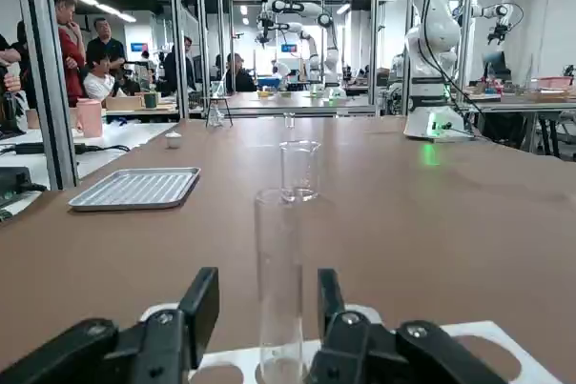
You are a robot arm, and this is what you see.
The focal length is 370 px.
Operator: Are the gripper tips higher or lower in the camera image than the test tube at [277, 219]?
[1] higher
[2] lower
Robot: [2] lower
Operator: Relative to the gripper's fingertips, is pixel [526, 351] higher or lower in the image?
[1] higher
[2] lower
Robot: [2] lower
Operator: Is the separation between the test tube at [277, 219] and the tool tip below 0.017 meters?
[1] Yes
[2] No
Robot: [2] No
